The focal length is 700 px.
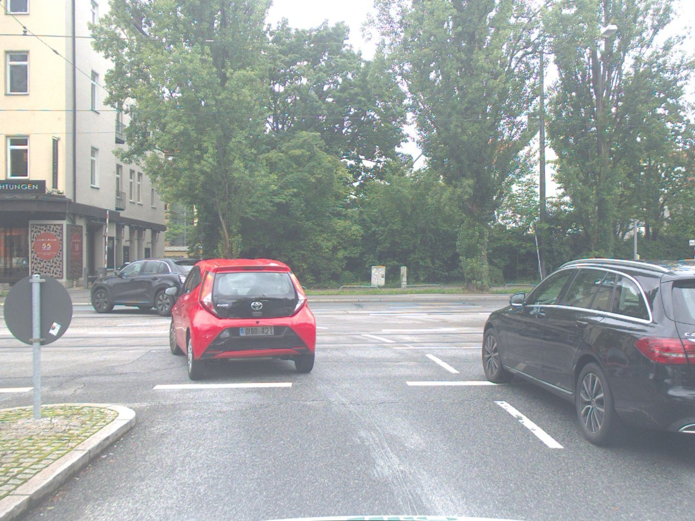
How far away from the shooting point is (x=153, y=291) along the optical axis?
19220 mm

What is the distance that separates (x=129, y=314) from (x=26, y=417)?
13668 mm

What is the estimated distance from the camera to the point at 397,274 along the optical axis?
133 ft

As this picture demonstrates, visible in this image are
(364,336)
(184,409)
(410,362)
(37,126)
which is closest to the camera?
(184,409)

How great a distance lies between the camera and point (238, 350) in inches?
332

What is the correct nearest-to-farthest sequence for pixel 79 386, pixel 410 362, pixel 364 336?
1. pixel 79 386
2. pixel 410 362
3. pixel 364 336

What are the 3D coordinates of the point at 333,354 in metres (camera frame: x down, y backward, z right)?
(1.40, -10.95, -0.21)

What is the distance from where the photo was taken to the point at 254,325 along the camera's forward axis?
27.9ft

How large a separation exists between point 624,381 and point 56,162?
122 feet

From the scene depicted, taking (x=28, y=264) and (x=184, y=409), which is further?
(x=28, y=264)

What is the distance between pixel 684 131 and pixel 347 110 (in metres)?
20.8

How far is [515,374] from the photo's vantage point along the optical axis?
26.2 feet

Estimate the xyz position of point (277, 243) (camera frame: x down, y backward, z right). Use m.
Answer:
(-0.86, -37.69, -3.75)

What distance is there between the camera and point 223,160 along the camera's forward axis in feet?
102

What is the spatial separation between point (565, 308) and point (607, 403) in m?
1.54

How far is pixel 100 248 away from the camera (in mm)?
43415

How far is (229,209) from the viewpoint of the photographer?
3180 cm

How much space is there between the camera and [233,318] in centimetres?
857

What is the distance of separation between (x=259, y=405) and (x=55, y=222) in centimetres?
3420

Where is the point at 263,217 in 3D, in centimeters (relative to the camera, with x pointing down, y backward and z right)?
(-208, -3588, -430)

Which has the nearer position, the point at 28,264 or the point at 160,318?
the point at 160,318

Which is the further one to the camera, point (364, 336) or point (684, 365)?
point (364, 336)

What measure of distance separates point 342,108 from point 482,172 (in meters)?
17.3
